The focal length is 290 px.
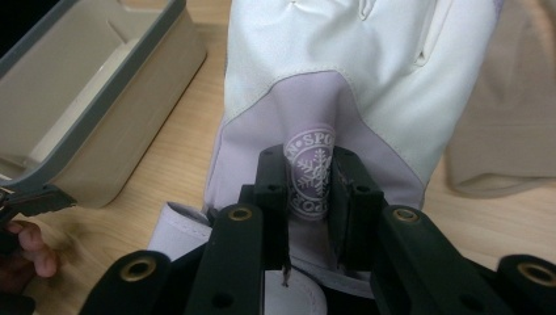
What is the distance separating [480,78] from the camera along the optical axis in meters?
0.25

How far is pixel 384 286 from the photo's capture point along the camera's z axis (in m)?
0.07

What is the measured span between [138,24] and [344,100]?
416 mm

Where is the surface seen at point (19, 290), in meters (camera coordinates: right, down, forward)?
(-0.241, 0.125, 0.265)

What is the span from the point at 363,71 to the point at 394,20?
2.2 centimetres

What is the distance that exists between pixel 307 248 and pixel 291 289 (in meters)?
0.02

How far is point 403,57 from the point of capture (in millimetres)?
99

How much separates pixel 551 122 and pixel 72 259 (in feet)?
1.44

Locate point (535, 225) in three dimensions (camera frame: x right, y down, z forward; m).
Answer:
(0.183, 0.048, 0.201)

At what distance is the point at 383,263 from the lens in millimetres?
72

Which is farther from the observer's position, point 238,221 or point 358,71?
point 358,71

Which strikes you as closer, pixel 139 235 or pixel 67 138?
pixel 67 138

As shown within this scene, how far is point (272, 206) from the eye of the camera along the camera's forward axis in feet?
0.24

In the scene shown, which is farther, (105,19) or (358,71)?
(105,19)

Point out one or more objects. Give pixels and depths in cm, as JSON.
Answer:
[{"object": "round white printed badge", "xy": [311, 172], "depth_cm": 9.1}, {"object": "white-and-lilac glove", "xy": [354, 79], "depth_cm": 9.2}, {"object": "grey tub", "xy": [99, 99], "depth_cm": 25.3}]

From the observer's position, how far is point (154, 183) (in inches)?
11.93

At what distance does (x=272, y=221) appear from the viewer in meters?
0.07

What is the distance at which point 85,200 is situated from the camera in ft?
0.91
